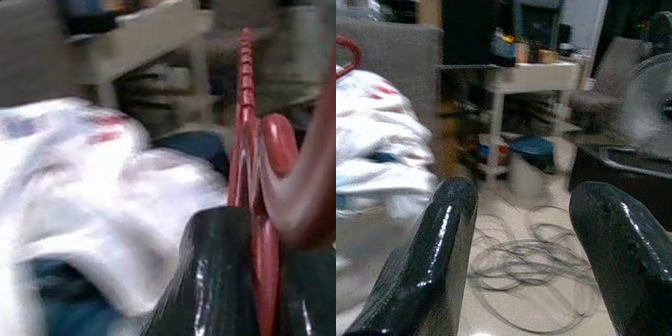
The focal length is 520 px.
### What's the as-the-crow-flies distance from the surface at <37, 42> to the surface at <8, 160>? Round it.
Roughly 39 centimetres

### What's the as-the-crow-flies distance from the surface at <114, 257> to the surface at <187, 170>? Round it.
Roughly 10 centimetres

### What's the as-the-crow-flies distance from the surface at <194, 238> to the surface at <86, 316>? Round it.
Roughly 23 centimetres

